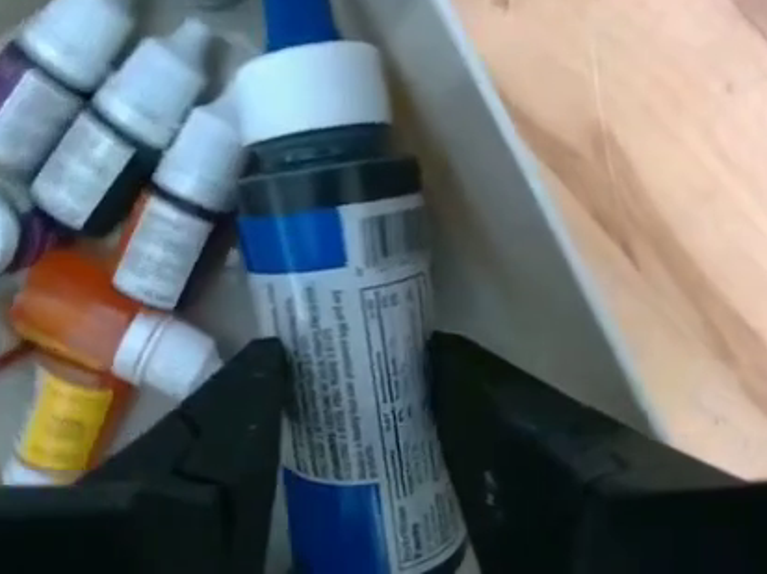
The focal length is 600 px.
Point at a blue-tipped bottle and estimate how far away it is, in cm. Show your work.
Position in the image: (331, 194)
Edge pixels: (246, 260), (425, 238)
Span in pixels = √((425 - 246)² + (260 - 238)²) = 180 px
Physical span ≈ 2.9 cm
Distance from the camera = focal length · physical span / span in pixels = 600 · 2.9 / 180 = 9.7 cm
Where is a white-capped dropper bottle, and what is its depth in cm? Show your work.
Position in the image: (91, 181)
Edge pixels: (62, 224), (198, 20)
Span in pixels = √((198 - 62)² + (224 - 20)²) = 245 px
Physical span ≈ 4.9 cm
Distance from the camera = focal length · physical span / span in pixels = 600 · 4.9 / 245 = 12.0 cm
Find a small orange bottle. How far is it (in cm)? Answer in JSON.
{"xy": [88, 324], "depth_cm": 11.3}
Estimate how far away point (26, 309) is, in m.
0.115
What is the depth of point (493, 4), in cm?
11.8
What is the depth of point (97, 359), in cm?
11.3
